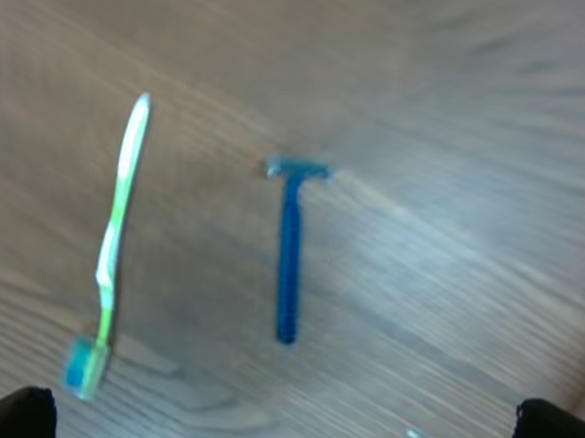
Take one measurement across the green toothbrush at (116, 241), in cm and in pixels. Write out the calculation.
Actual size ≈ 19.0 cm
Opposite edges: (79, 397), (149, 107)
Size in the image = √((149 − 79)² + (397 − 107)²) = 298 px
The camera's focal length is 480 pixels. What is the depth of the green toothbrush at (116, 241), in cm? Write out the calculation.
Distance = focal length × actual size / size in the image = 480 × 19.0 / 298 = 30.6 cm
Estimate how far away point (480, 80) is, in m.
0.30
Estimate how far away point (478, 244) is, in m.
0.30
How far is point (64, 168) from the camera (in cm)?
30.6
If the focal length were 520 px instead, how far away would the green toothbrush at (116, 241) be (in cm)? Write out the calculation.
Distance = focal length × actual size / size in the image = 520 × 19.0 / 298 = 33.2 cm
